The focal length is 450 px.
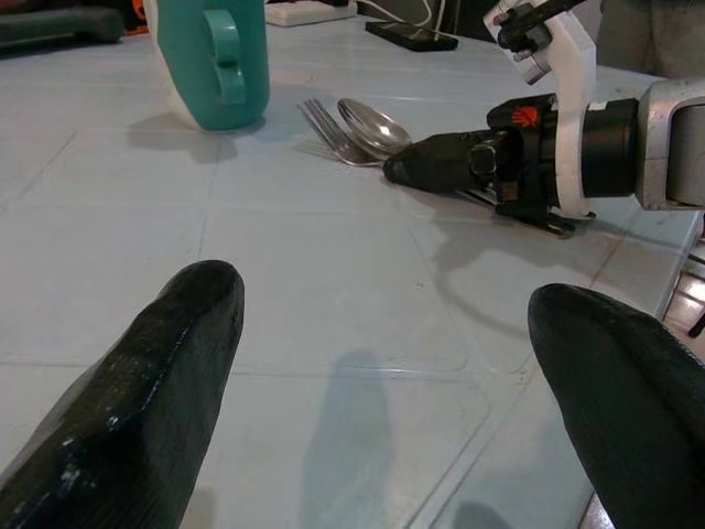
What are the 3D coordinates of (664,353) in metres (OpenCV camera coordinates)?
(0.046, 0.013, 0.065)

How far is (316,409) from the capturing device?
0.15 metres

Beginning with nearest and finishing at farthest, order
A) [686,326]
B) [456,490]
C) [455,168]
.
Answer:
[456,490], [686,326], [455,168]

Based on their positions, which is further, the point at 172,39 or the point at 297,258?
the point at 172,39

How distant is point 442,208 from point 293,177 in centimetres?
9.3

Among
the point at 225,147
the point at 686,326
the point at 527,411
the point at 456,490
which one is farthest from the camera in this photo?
the point at 225,147

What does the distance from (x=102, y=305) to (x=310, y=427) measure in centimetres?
10.3

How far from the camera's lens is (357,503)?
0.403ft

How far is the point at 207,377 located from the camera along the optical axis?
77 mm

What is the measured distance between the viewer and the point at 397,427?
144mm

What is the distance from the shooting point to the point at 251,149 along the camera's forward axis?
30.7cm

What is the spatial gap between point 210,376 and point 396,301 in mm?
122

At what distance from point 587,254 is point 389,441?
5.94 inches

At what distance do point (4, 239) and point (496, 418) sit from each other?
236mm

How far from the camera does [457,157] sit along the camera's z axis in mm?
237

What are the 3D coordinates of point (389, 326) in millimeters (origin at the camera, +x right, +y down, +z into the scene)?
(14, 26, 181)

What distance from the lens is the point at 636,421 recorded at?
0.07 metres

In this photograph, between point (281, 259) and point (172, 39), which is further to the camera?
point (172, 39)

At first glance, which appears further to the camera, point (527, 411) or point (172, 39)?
point (172, 39)

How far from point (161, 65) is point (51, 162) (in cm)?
9.5

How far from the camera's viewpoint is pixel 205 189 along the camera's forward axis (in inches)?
10.25

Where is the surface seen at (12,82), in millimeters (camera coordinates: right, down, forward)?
(-324, -171, 416)

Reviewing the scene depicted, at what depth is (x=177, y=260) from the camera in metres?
0.21
